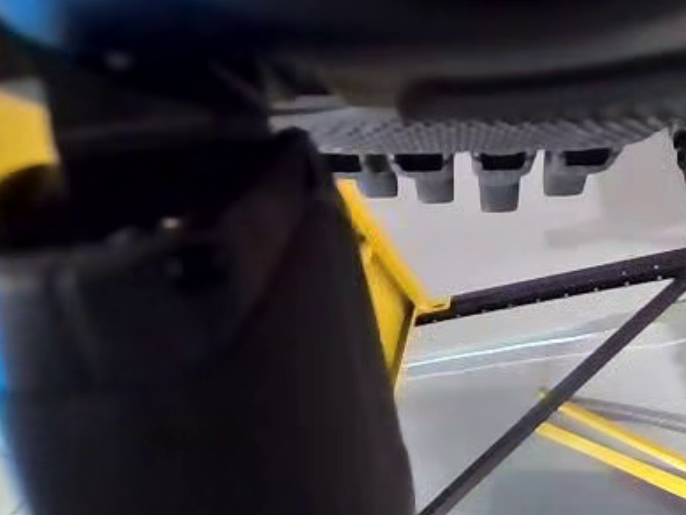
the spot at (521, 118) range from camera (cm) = 6
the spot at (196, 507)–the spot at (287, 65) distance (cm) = 4
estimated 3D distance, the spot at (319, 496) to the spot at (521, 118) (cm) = 5
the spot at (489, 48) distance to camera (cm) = 5
